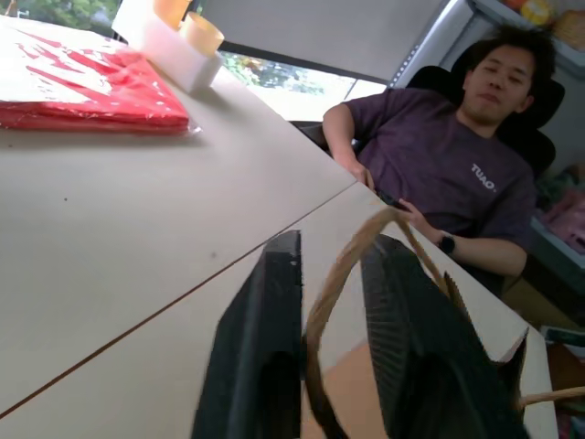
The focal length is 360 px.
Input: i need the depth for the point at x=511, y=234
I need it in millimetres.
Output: 870 mm or so.
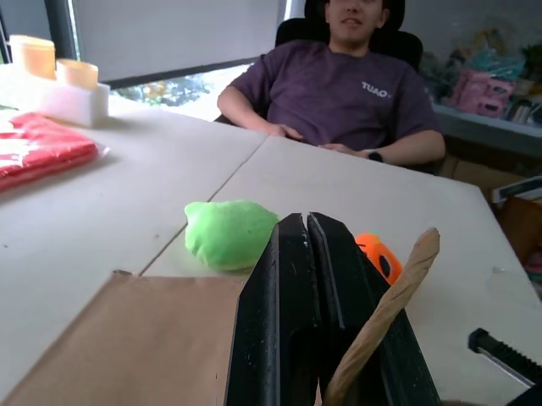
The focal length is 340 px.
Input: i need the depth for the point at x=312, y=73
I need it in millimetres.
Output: 922 mm or so.
